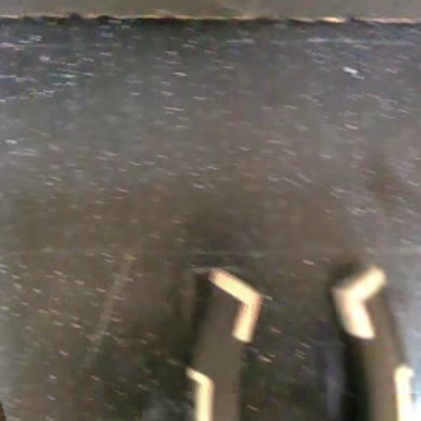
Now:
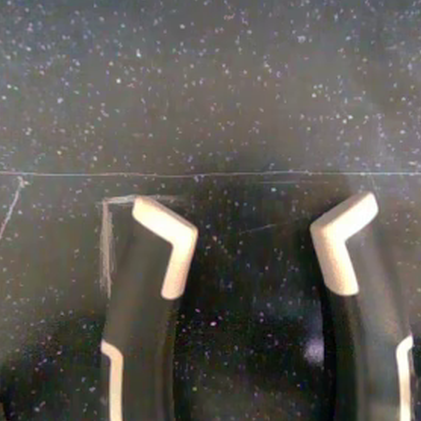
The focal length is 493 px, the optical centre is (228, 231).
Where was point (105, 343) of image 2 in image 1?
[196, 372]
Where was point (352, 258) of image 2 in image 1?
[365, 312]
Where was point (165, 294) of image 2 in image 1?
[239, 338]
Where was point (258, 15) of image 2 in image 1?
[295, 141]
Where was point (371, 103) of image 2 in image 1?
[375, 201]
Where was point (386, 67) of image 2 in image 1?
[385, 176]
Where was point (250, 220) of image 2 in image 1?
[291, 284]
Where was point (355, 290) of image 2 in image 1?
[368, 334]
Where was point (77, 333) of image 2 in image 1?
[167, 367]
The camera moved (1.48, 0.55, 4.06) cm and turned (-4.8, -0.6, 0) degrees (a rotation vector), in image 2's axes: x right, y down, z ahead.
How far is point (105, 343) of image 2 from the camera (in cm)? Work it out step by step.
Same point in image 1: (196, 372)
Lens distortion: small
Corrected for the turn = (196, 372) rotated by (4.8, 0.6, 0) degrees = (202, 328)
Shift in x = 202 - 105 = 97 px
Pixels from centre = 202 - 228 = -26 px
Depth = (focal length * move right - pixels from centre * move ahead) / shift = (493 * 1.48 - (-26) * 4.06) / 97 = (729.64 - (-105.56)) / 97 = 835.2 / 97 = 8.6 cm
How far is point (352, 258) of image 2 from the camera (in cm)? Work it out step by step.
Same point in image 1: (365, 312)
Lens distortion: small
Corrected for the turn = (365, 312) rotated by (4.8, 0.6, 0) degrees = (369, 270)
Shift in x = 369 - 352 = 17 px
Pixels from centre = 369 - 228 = 141 px
Depth = (focal length * move right - pixels from centre * move ahead) / shift = (493 * 1.48 - 141 * 4.06) / 17 = (729.64 - 572.46) / 17 = 157.18 / 17 = 9.2 cm
